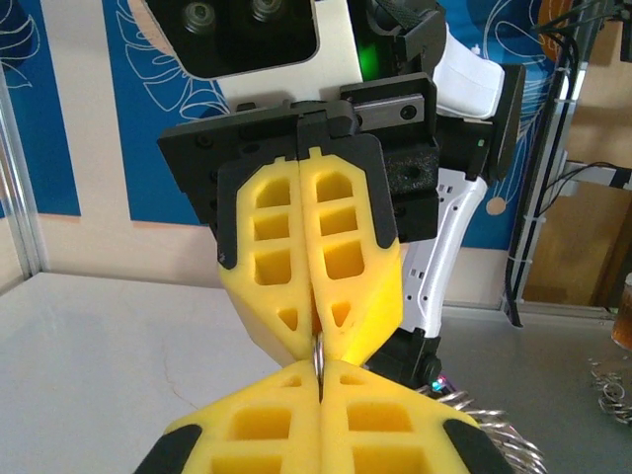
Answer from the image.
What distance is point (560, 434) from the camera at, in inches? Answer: 19.9 in
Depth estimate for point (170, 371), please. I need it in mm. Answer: 584 mm
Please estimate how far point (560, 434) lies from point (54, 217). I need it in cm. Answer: 98.8 cm
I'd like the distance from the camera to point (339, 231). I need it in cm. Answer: 11.2 cm
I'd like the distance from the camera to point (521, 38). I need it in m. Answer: 0.624 m
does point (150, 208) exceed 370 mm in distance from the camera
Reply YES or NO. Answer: YES
